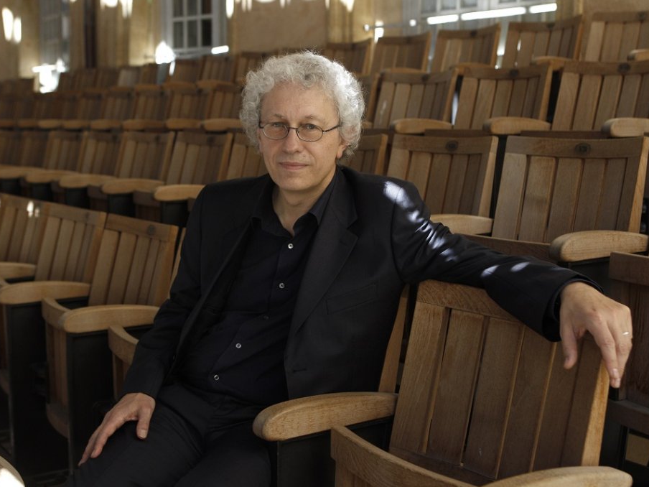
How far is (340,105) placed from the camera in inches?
62.7

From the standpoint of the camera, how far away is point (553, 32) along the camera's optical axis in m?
4.87

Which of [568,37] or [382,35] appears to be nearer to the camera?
[568,37]

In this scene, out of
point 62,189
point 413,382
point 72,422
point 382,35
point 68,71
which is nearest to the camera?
point 413,382

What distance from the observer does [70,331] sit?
7.08 ft

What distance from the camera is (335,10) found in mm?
6675

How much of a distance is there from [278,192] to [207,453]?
21.8 inches

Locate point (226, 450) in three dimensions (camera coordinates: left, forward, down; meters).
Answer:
(0.18, 1.48, 0.37)

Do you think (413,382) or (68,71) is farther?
(68,71)

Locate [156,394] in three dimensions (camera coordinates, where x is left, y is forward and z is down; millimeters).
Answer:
(336, 1628, 302)

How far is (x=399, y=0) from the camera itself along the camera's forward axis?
6.48 meters

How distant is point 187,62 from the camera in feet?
24.5

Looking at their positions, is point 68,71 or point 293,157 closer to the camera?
point 293,157

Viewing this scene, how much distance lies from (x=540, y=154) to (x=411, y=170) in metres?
0.50

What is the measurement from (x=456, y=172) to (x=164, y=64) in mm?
6070

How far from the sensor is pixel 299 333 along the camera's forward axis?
1508 millimetres

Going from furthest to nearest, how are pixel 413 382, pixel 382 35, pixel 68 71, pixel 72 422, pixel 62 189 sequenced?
pixel 68 71, pixel 382 35, pixel 62 189, pixel 72 422, pixel 413 382

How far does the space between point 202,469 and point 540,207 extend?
117cm

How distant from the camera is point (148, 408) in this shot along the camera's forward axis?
160 centimetres

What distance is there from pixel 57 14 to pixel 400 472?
11.9 meters

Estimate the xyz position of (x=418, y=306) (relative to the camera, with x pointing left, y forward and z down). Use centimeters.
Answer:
(-17, 146, 11)

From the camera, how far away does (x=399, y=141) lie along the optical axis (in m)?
2.59

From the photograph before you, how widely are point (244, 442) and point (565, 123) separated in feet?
7.29
